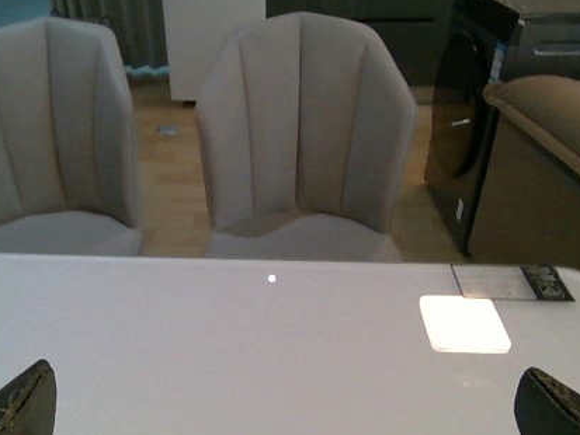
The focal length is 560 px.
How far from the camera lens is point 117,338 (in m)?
0.633

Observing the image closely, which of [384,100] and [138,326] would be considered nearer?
[138,326]

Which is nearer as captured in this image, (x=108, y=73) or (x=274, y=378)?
(x=274, y=378)

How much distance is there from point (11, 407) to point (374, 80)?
1.087 m

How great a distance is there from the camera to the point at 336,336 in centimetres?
65.3

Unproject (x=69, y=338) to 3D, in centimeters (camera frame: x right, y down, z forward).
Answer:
(-25.9, 14.2, 62.9)

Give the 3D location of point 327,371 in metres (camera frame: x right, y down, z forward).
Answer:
(0.041, 0.167, 0.602)

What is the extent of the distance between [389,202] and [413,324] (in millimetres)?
493

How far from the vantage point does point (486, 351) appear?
2.103ft

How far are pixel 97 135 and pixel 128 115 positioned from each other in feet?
0.264

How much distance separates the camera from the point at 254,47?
1.102 meters

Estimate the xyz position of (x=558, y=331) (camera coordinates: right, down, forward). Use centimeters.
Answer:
(31.5, 13.6, 67.8)

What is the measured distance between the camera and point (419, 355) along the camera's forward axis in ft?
2.069

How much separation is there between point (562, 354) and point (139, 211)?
0.839 meters

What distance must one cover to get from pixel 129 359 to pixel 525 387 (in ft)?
1.848

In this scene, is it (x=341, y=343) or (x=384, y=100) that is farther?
(x=384, y=100)

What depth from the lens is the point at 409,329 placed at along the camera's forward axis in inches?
26.31

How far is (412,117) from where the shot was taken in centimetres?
110.1

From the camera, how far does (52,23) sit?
108.6cm

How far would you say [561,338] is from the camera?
2.192ft

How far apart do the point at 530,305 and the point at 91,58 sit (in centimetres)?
88.0
